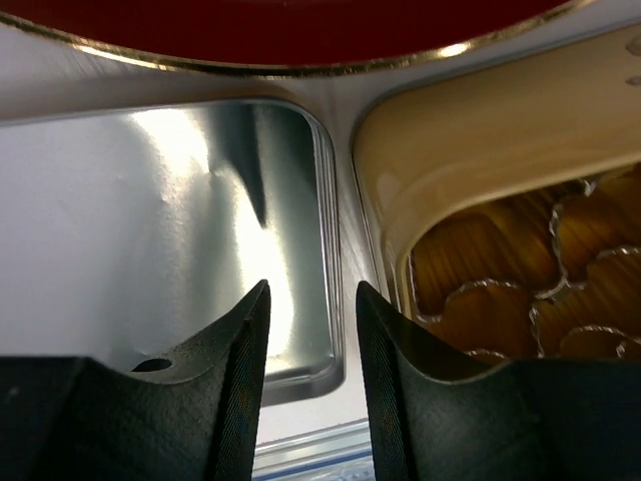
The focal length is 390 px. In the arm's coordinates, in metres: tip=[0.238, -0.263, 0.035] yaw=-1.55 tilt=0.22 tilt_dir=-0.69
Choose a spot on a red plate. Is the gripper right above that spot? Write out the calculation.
Red plate: pixel (298, 35)
Where the gripper would land: (305, 253)
Gap right in the image: about -0.002 m
Gap up in the image: about 0.088 m
Image right, in the arm's axes = (cos(yaw), sin(yaw)) = (cos(-1.55), sin(-1.55)) = (0.021, -1.000)
Image up, in the arm's axes = (-sin(yaw), cos(yaw)) = (1.000, 0.021)
Move = gap right * image right + gap up * image up = -0.002 * (0.021, -1.000) + 0.088 * (1.000, 0.021) = (0.088, 0.004) m
New position = tip + move = (0.238, -0.263) + (0.088, 0.004) = (0.326, -0.259) m
Distance to move = sqrt(0.088^2 + 0.004^2) = 0.088 m
Lined up (within 0.02 m)? 0.088 >= 0.02, so no
